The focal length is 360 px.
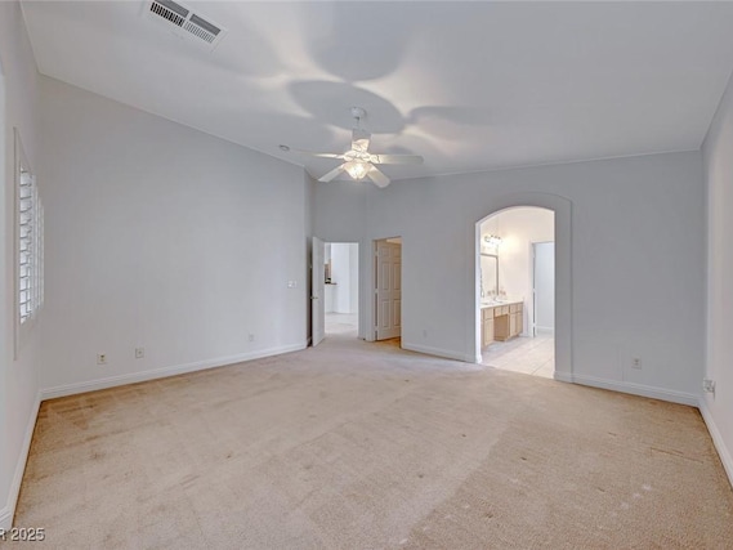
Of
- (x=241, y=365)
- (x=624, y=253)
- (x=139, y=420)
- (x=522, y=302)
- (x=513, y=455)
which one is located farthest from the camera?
(x=522, y=302)

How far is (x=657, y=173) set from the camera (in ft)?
12.0

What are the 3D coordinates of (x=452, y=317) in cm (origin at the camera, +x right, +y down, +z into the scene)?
(131, 64, 533)

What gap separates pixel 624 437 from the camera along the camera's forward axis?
2.75 m

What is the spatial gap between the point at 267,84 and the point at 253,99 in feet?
1.35

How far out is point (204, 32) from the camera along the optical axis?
2.46 m

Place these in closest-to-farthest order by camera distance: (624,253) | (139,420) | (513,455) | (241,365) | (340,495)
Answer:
1. (340,495)
2. (513,455)
3. (139,420)
4. (624,253)
5. (241,365)

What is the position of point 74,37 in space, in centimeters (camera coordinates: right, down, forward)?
(-217, -176, 279)

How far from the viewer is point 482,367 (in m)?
4.82

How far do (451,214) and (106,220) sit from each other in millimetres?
4252

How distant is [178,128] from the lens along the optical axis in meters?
4.34

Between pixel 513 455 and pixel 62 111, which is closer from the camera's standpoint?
pixel 513 455

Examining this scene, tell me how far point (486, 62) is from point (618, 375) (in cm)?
359

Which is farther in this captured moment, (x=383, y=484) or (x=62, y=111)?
(x=62, y=111)

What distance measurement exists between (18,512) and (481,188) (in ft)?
17.2

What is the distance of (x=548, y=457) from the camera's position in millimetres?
2446

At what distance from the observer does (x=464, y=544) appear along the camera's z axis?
1.69m

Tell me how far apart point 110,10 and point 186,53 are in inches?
18.5

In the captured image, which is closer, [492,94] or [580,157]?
[492,94]

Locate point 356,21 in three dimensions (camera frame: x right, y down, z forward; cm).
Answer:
(-6, -154, 219)

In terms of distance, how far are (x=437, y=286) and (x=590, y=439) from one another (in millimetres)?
3076

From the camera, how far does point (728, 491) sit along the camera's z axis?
2037mm

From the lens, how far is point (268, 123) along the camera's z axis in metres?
3.94
